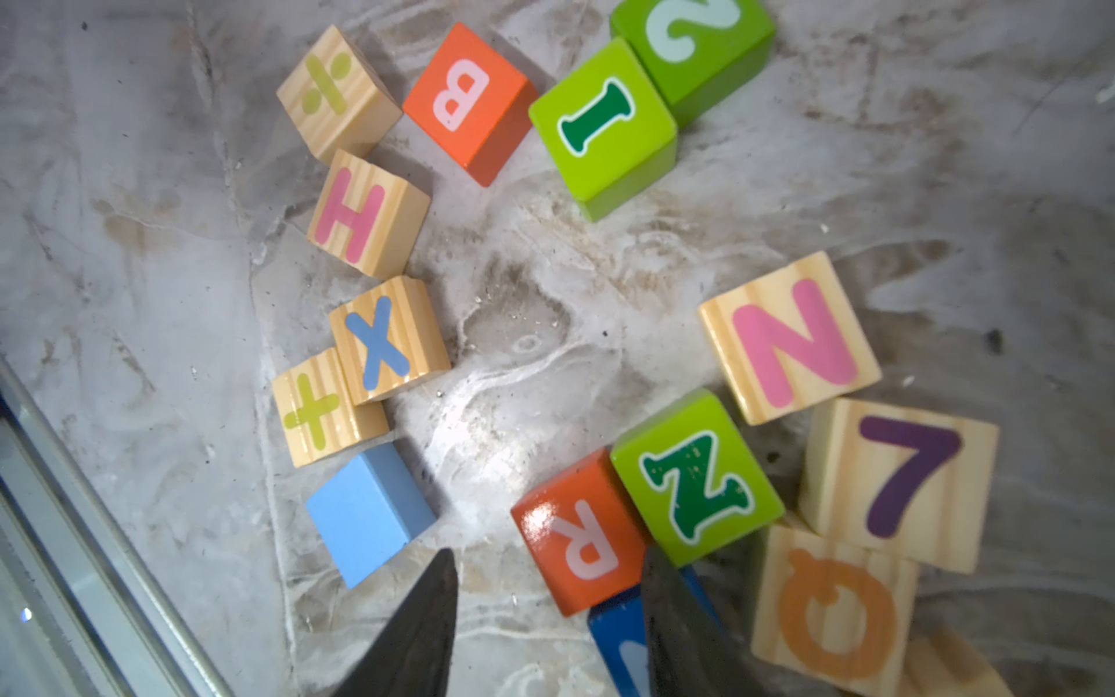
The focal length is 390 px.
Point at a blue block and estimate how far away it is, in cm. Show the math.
Location: (369, 512)
Endpoints: (343, 468), (393, 556)
Size in pixels = sqrt((393 - 343)^2 + (556 - 468)^2) = 101 px
Physical size ≈ 3.0 cm
Depth = focal length * physical size / size in pixels = 390 * 3.0 / 101 = 11.6 cm
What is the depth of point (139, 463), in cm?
17.1
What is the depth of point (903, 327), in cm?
9.6
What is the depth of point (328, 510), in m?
0.124
